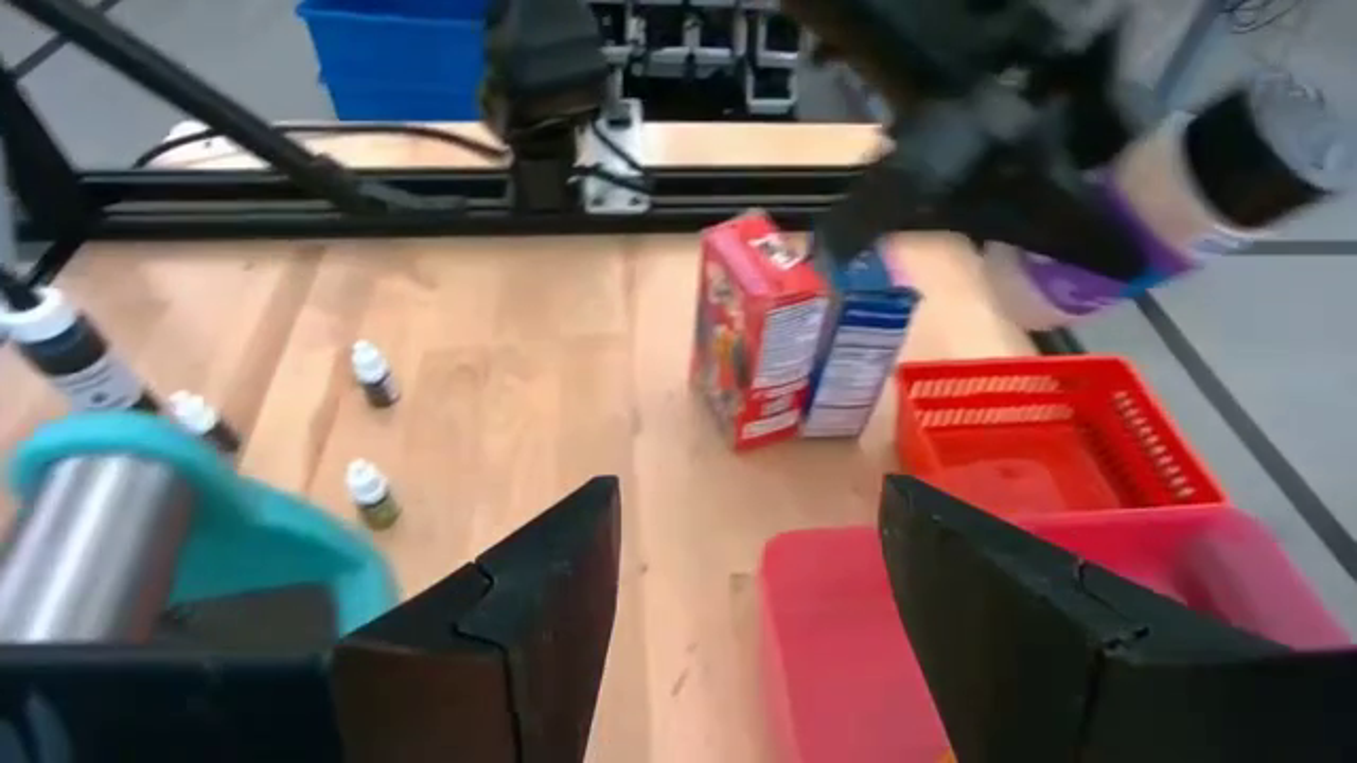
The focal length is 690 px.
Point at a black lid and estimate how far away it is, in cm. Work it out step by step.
Location: (1264, 140)
Edges: (1238, 90), (1297, 208)
Size in the image = √((1297 - 1238)² + (208 - 90)²) = 132 px
True size ≈ 4.1 cm
Distance from the camera = focal length · true size / size in the image = 690 · 4.1 / 132 = 21.4 cm
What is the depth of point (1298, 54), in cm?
305.5
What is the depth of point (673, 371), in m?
0.472
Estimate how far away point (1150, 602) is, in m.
0.065
